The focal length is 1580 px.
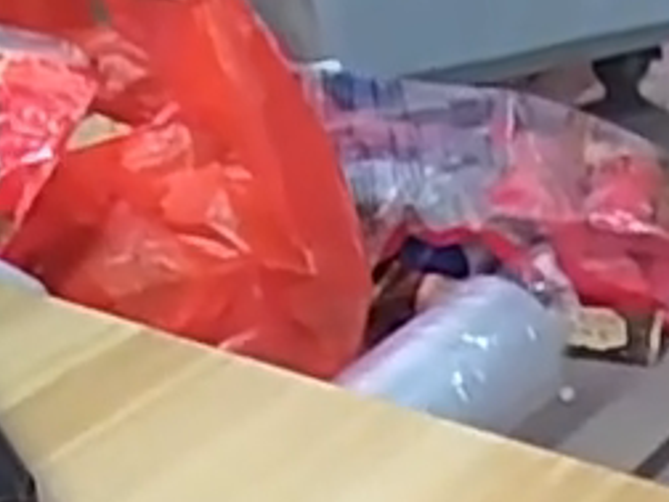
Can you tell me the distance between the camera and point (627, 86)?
276.1 centimetres

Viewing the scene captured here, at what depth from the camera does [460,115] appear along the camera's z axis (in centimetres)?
97.4

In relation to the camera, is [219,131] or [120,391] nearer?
[120,391]

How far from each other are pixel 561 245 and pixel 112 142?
0.855 ft

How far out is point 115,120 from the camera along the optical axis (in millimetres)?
884

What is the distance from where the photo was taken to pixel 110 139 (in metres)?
0.86

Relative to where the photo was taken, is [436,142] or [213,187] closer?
[213,187]

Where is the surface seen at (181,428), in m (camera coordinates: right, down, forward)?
(-0.051, 0.060, 0.526)

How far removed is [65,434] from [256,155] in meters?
0.31

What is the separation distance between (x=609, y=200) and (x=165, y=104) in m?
0.26

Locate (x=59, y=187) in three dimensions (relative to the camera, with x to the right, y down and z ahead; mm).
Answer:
(-147, -34, 837)

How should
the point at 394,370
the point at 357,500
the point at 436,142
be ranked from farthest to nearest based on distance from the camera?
the point at 436,142, the point at 394,370, the point at 357,500

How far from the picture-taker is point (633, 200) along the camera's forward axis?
0.94 meters

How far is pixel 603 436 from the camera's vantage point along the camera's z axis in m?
0.84

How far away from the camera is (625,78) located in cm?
274.1

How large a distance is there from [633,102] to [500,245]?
1935mm

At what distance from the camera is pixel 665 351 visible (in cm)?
89.4

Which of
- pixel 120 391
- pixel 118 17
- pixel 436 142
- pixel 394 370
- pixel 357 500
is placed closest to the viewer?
pixel 357 500

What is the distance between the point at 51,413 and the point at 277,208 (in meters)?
0.31

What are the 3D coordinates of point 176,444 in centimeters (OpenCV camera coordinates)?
(-5.2, 6.4, 51.8)

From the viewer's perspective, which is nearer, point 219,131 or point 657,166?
point 219,131

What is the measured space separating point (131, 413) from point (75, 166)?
34.4cm

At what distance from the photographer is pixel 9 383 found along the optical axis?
56.2 cm
